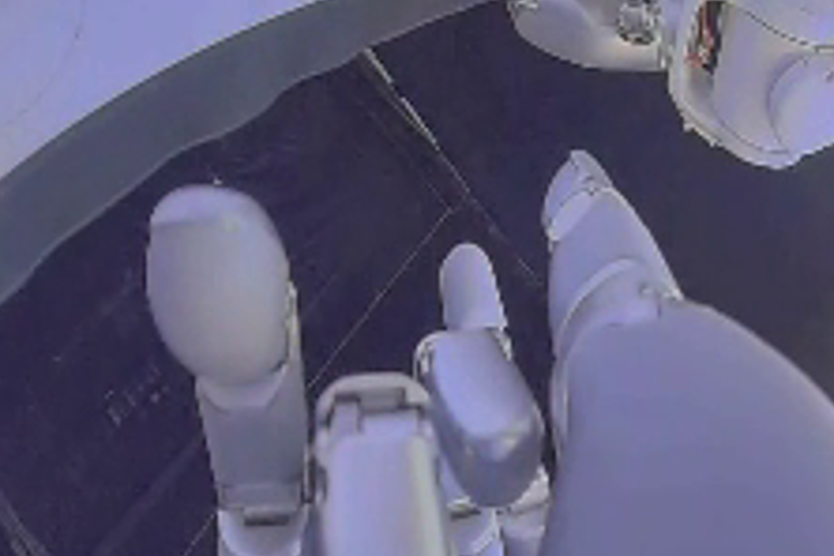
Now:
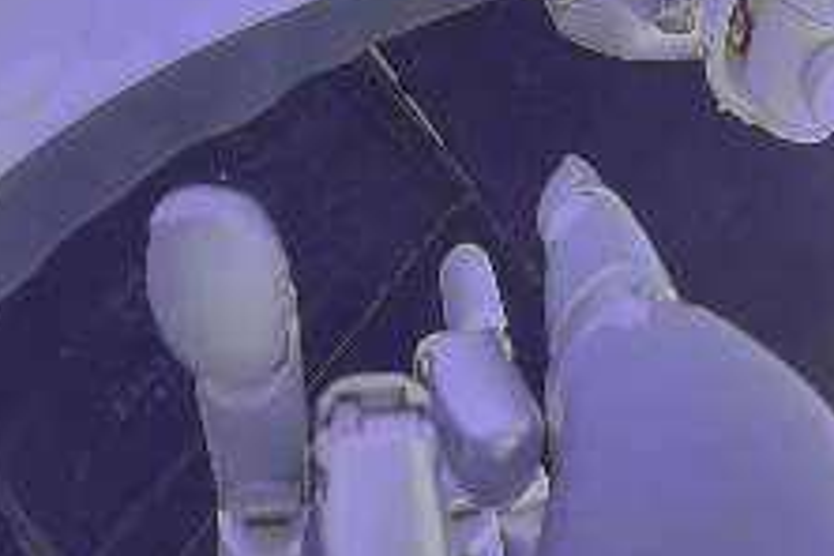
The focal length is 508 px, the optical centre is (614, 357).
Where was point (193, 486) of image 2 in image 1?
[191, 488]
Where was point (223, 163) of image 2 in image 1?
[219, 167]
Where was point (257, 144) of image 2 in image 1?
[252, 149]
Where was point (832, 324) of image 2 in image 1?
[828, 326]
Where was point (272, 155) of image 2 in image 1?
[267, 160]
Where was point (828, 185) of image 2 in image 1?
[824, 187]
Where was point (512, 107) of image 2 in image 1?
[508, 109]
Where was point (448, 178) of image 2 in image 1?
[444, 181]
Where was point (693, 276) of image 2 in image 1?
[689, 277]
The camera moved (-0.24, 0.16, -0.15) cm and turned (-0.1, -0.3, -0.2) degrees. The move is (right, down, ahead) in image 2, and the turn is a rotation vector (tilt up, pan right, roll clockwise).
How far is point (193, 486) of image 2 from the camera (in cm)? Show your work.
In image 1: (191, 488)
Lens distortion: too large to triangulate
Estimated depth ≈ 55.3 cm
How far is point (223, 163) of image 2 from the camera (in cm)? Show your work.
In image 1: (219, 167)
Lens distortion: too large to triangulate
Estimated depth ≈ 62.5 cm
